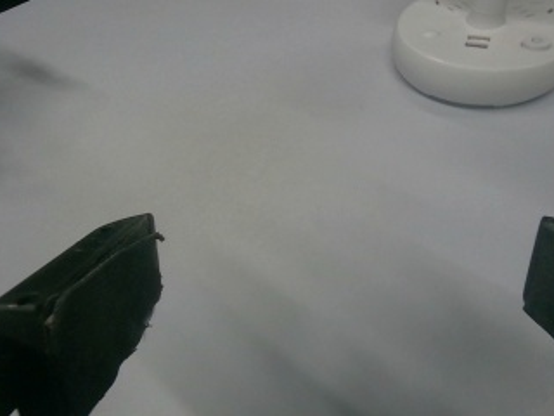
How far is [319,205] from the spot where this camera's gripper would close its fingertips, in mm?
94

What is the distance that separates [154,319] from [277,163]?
110 mm

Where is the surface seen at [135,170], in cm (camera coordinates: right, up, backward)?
(-9.1, 2.4, -24.9)

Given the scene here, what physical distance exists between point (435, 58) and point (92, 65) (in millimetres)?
294

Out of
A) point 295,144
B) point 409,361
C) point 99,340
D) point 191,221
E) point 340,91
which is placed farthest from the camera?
point 340,91

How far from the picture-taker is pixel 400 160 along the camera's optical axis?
0.704 feet

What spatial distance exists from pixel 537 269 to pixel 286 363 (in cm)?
10.7

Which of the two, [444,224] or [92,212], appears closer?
[444,224]

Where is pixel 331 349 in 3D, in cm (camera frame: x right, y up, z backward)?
(2.3, -5.9, -15.6)

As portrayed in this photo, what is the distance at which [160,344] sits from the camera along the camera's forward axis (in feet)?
0.564

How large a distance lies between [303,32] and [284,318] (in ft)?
0.848

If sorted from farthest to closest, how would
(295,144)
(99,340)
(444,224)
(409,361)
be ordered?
1. (295,144)
2. (444,224)
3. (409,361)
4. (99,340)

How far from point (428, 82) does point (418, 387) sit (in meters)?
0.181

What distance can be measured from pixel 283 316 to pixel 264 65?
0.213 m

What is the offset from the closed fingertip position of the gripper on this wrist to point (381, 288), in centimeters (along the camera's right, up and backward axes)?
(3.1, -3.0, -5.7)

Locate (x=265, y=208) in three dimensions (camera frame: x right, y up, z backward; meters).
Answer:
(-0.006, 0.000, -0.210)

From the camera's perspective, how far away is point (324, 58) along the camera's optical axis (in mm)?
296

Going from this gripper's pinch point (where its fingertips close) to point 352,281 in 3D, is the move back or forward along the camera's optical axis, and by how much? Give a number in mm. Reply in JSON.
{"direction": "forward", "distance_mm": 61}

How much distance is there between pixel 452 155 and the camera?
8.27 inches

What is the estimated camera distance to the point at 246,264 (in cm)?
19.0

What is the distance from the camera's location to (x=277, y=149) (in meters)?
0.238

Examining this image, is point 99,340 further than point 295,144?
No

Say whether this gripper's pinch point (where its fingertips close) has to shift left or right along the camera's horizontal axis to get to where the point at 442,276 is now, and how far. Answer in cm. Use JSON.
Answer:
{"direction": "right", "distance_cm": 5.9}

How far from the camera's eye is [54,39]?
15.67 inches

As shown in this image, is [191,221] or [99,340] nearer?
[99,340]

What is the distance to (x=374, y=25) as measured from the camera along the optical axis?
31.5 cm

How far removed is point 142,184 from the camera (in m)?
0.240
